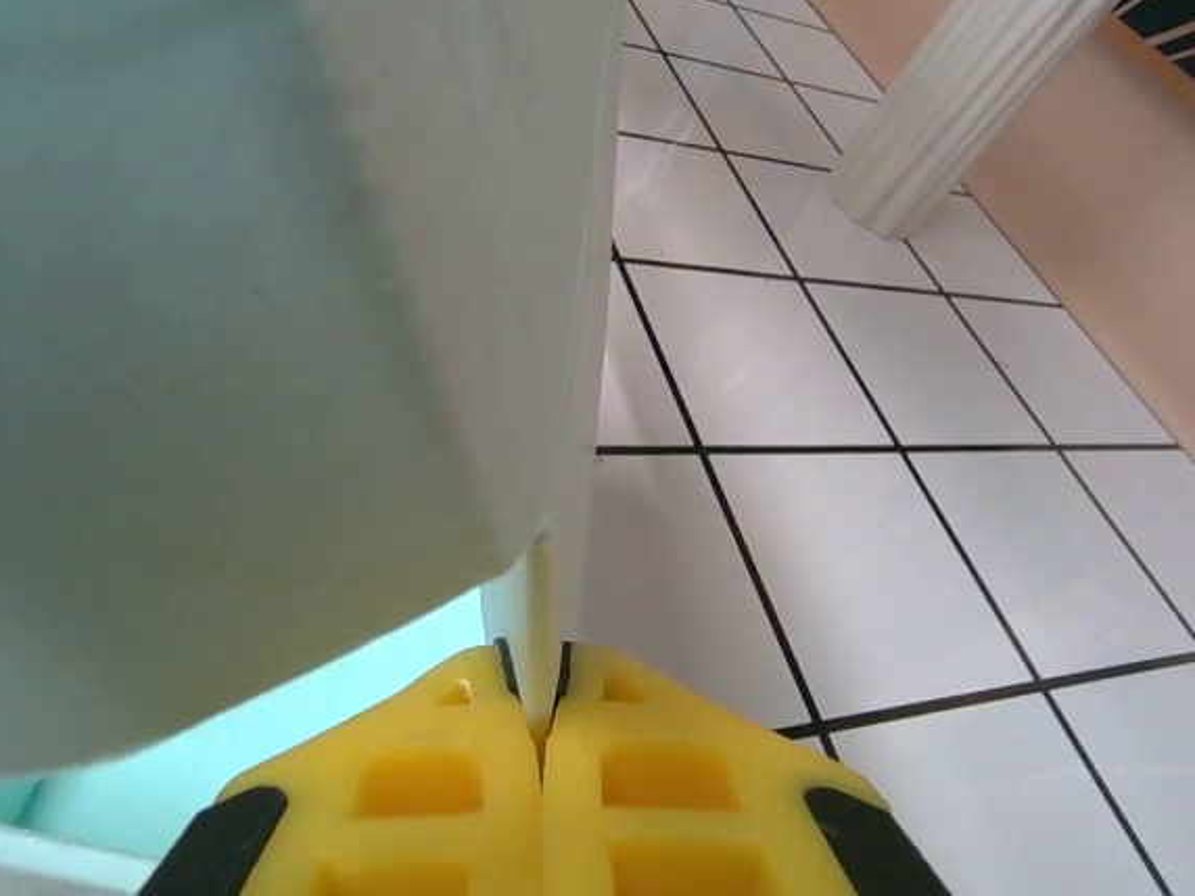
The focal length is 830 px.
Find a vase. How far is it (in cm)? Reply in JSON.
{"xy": [966, 72], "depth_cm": 38.7}
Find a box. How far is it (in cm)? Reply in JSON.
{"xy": [235, 312], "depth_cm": 4.4}
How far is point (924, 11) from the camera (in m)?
0.607
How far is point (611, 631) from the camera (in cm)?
23.8
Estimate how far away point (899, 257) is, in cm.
44.4
